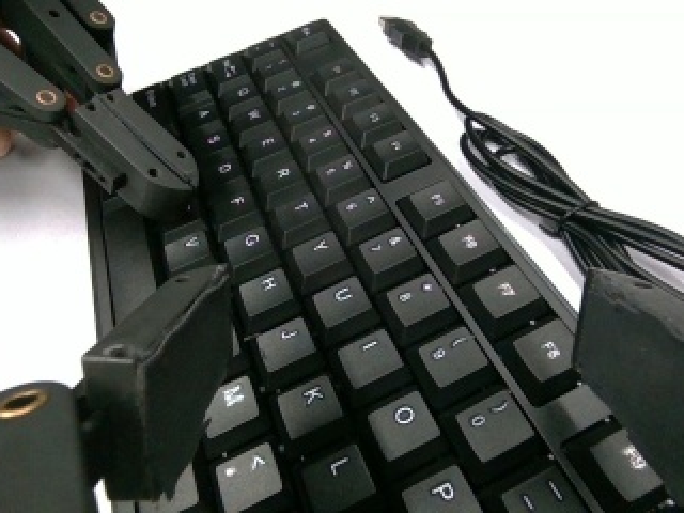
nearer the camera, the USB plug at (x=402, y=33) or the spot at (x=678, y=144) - The spot at (x=678, y=144)
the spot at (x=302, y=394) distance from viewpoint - 12.0 centimetres
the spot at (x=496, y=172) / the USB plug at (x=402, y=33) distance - 10.3 centimetres
